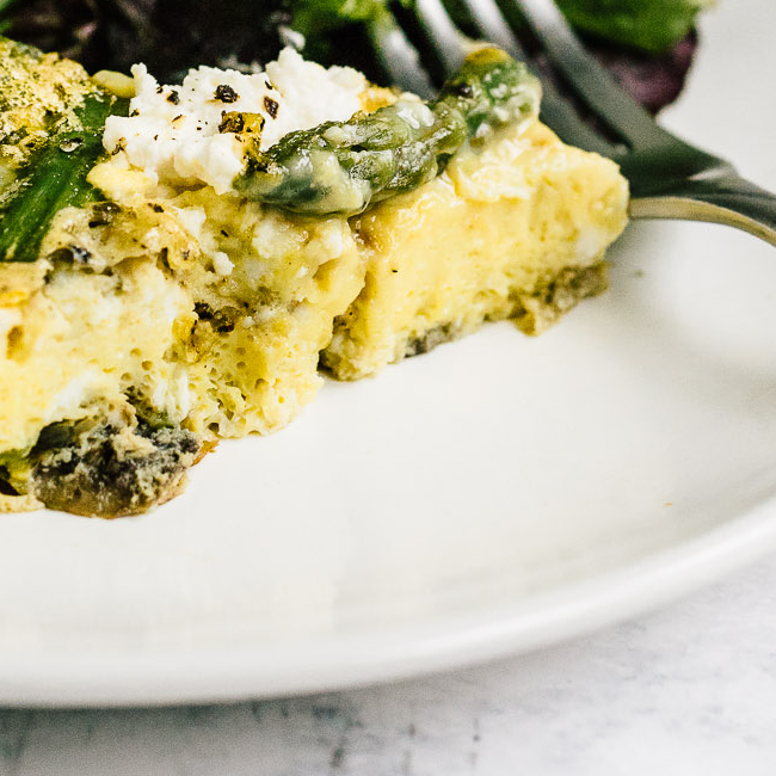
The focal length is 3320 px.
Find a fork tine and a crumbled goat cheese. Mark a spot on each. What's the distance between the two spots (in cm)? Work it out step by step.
Fork tine: pixel (552, 22), depth ≈ 45.0 cm
Crumbled goat cheese: pixel (228, 116), depth ≈ 39.2 cm
Gap in the image plane ≈ 4.4 cm
Depth gap = 45.0 - 39.2 = 5.8 cm
Total distance = √(gap in the image plane² + depth gap²) = √(4.4² + 5.8²) = 7.3 cm
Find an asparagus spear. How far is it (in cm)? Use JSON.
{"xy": [390, 142], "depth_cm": 39.3}
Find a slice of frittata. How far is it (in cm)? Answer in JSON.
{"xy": [30, 253], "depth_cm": 37.9}
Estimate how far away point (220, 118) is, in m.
0.391
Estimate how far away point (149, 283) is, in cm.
38.1
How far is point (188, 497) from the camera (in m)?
0.375
